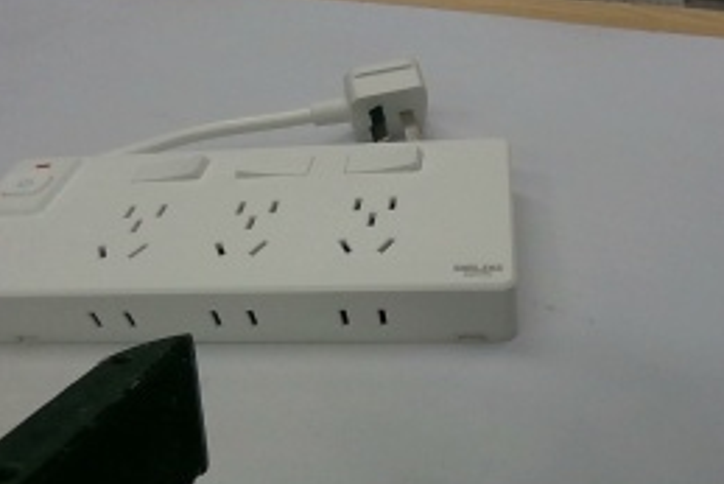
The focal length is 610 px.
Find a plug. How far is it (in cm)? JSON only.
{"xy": [387, 85], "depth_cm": 26.8}
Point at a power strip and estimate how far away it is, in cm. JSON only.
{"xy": [328, 242], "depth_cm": 20.6}
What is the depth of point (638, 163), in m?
0.27
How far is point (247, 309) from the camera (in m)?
0.20
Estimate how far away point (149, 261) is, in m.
0.21
